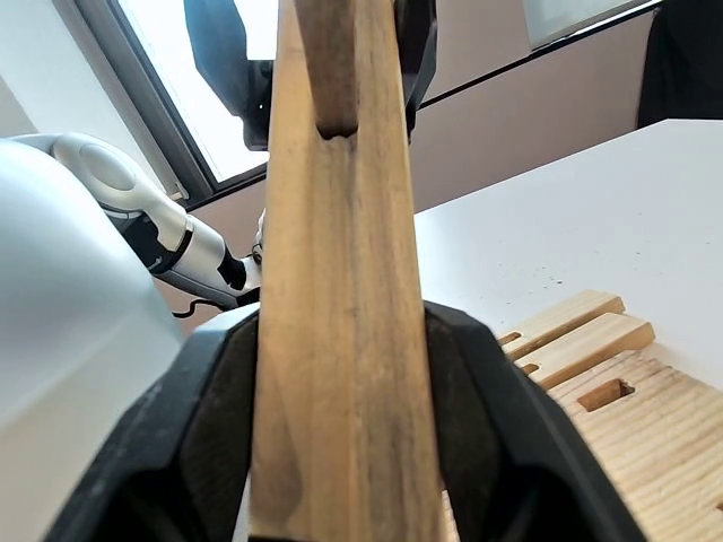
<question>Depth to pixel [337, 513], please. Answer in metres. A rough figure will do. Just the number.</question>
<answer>0.07</answer>
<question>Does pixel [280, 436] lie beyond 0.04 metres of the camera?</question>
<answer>Yes</answer>
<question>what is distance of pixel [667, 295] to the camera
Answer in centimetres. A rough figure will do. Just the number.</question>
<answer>32</answer>
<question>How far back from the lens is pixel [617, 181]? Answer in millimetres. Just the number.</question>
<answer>554</answer>
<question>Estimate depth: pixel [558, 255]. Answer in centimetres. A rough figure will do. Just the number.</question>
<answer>44</answer>
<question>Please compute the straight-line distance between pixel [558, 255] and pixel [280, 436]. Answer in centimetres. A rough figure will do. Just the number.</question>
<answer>47</answer>
